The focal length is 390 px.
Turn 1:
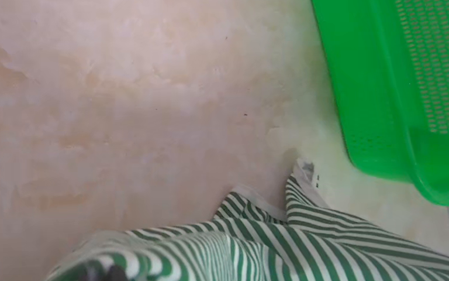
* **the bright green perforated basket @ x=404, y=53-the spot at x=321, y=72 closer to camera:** the spot at x=321, y=72
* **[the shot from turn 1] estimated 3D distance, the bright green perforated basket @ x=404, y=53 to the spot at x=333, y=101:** 21 cm
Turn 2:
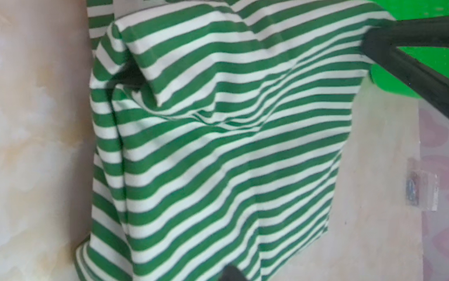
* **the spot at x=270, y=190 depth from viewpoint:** 26 cm
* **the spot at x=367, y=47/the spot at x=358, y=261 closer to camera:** the spot at x=367, y=47
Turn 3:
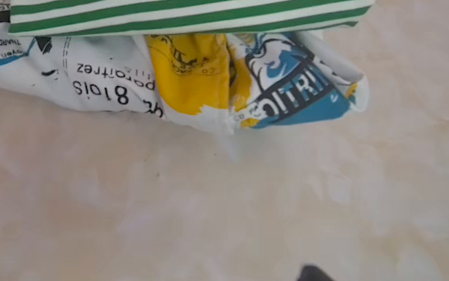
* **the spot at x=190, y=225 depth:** 23 cm
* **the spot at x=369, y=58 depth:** 31 cm
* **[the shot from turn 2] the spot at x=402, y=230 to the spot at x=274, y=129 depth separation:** 41 cm
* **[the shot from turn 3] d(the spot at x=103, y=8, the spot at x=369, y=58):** 19 cm
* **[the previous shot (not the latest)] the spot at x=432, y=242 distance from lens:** 82 cm
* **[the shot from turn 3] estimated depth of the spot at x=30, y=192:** 21 cm
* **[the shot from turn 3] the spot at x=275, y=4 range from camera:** 22 cm
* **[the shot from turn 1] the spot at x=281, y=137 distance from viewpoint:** 55 cm
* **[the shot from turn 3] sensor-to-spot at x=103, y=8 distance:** 21 cm
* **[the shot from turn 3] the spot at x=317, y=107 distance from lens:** 23 cm
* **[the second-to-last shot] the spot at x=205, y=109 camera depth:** 18 cm
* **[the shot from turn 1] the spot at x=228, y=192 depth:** 48 cm
